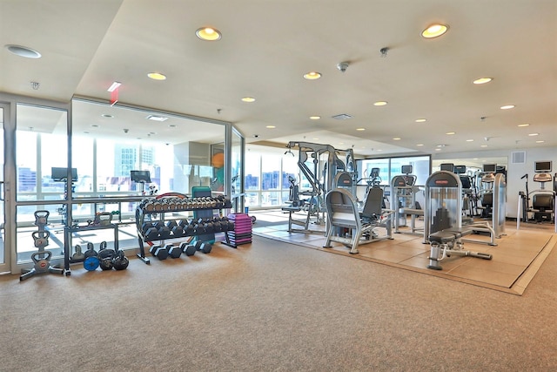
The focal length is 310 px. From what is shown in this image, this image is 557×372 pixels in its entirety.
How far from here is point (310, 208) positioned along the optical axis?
7102 millimetres

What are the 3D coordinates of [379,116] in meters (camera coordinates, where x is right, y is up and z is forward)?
(1.83, 1.26, 5.55)

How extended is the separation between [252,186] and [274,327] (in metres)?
10.6

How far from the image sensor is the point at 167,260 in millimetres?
4621

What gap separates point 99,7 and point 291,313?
270 cm

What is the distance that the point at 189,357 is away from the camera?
2.07m

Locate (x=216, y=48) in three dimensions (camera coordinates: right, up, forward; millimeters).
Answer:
(-571, 1262, 2805)

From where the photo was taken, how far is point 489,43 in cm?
266

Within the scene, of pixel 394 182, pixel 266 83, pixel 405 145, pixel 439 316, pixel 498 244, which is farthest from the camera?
pixel 405 145

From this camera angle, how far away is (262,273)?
3922mm

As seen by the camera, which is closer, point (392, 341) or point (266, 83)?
point (392, 341)

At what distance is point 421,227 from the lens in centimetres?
802

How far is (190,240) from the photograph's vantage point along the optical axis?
217 inches

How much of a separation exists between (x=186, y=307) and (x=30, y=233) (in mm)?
4320

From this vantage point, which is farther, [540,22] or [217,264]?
[217,264]

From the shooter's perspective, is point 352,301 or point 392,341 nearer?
point 392,341

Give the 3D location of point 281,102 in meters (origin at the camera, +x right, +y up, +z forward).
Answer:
(0.05, 1.28, 4.67)

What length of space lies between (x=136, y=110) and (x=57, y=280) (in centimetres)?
281

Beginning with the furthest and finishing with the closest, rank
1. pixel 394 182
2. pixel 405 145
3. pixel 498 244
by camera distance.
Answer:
pixel 405 145 → pixel 394 182 → pixel 498 244

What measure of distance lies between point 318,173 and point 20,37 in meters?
6.01

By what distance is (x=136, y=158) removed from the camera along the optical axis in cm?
704

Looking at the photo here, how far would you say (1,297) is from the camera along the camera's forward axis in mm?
3064

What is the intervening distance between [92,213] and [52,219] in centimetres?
73
